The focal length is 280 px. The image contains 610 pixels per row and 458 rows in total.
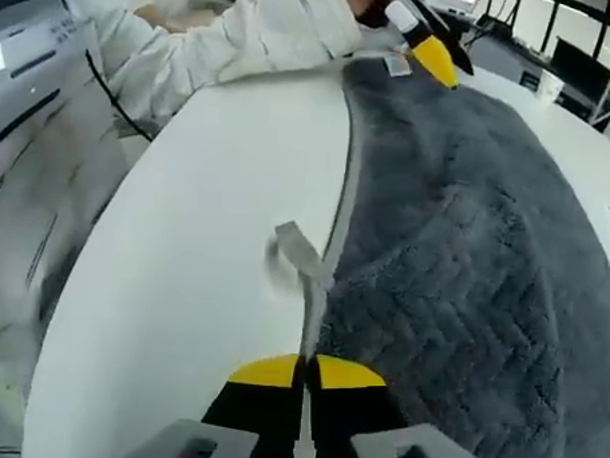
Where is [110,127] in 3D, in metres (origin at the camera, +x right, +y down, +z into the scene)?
(-0.237, -0.123, 0.270)

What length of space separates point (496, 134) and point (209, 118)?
332 mm

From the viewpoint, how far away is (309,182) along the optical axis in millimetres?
199

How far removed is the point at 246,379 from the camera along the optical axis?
8.6 centimetres

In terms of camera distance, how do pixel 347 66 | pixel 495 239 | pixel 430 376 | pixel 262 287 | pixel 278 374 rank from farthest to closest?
pixel 347 66 > pixel 495 239 > pixel 262 287 > pixel 430 376 > pixel 278 374

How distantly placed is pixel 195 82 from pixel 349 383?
0.36 meters

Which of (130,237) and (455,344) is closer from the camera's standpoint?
(455,344)

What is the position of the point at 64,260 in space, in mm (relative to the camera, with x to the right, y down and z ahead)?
(-235, 32, 203)

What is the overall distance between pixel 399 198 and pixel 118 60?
350mm

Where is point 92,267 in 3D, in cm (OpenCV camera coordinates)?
(-13.6, 2.5, 14.4)

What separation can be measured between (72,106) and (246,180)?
0.22 m

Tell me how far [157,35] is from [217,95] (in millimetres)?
133

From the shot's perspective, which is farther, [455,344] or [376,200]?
[376,200]

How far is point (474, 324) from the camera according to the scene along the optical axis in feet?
0.43

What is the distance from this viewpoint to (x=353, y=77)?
0.33 metres

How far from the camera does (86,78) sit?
201 millimetres

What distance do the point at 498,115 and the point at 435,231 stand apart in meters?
0.29

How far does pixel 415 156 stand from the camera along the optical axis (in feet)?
0.74

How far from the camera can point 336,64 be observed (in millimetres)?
367

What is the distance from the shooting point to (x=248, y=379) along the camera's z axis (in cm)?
8.6

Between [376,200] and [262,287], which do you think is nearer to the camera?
[262,287]

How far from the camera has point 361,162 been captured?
0.708 feet

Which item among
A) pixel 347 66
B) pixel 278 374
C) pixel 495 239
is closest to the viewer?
pixel 278 374
